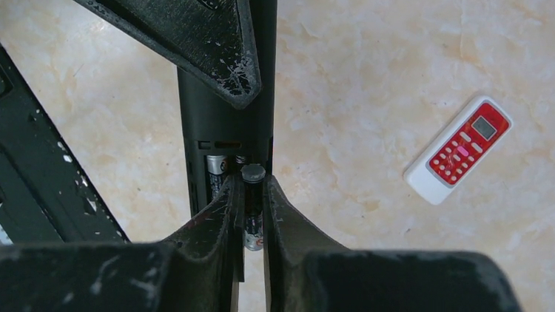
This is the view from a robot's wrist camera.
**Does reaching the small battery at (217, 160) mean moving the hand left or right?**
left

